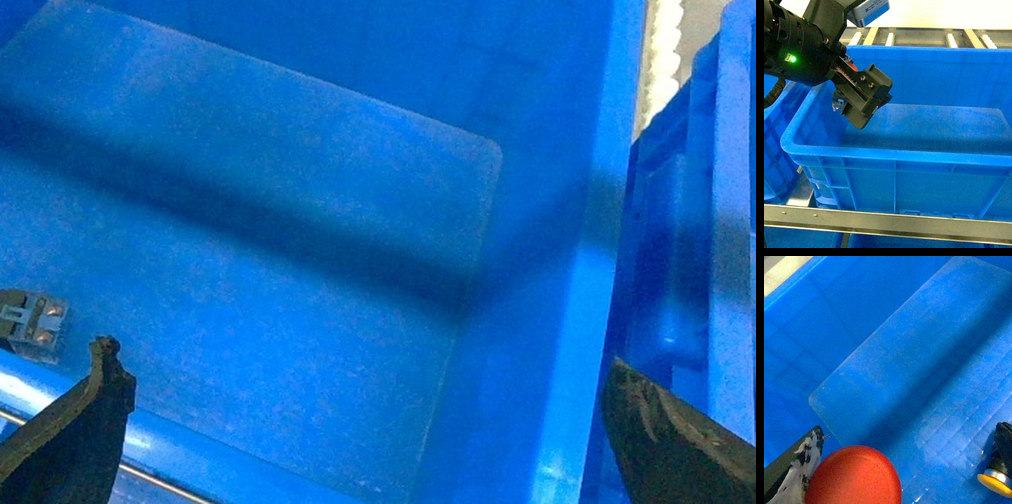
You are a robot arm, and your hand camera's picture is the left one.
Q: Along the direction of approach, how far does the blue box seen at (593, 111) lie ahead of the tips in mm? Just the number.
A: 186
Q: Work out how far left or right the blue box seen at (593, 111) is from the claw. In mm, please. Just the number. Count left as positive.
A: -116
